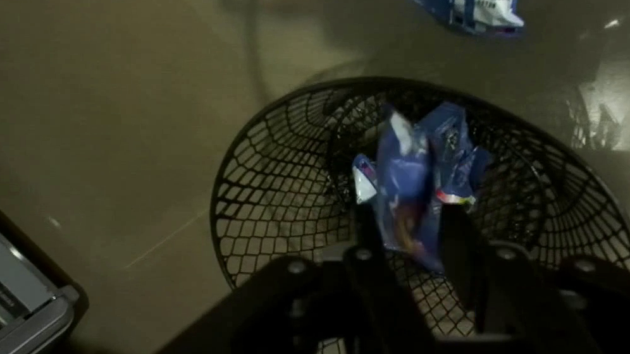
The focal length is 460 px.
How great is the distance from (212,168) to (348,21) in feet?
0.526

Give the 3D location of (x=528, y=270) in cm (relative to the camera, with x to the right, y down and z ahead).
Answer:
(5.5, 2.4, 11.8)

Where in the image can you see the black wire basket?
(272, 196)

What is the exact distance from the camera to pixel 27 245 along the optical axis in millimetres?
518

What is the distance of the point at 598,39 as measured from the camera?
0.768 feet

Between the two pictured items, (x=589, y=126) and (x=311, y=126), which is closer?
(x=589, y=126)

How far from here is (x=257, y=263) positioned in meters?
0.366

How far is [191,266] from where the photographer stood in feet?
1.394

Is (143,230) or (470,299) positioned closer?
(470,299)

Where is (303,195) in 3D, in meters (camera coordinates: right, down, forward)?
(-0.008, 0.013, 0.335)

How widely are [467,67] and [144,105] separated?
247 millimetres

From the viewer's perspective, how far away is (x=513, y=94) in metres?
0.261

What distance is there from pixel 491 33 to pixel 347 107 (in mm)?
93

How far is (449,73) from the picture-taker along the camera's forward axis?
27.0cm

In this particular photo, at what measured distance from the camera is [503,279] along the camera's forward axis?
114 millimetres

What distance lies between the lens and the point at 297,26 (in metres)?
0.297

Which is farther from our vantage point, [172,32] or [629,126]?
[172,32]

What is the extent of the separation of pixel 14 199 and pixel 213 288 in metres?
0.245

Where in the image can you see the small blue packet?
(406, 170)
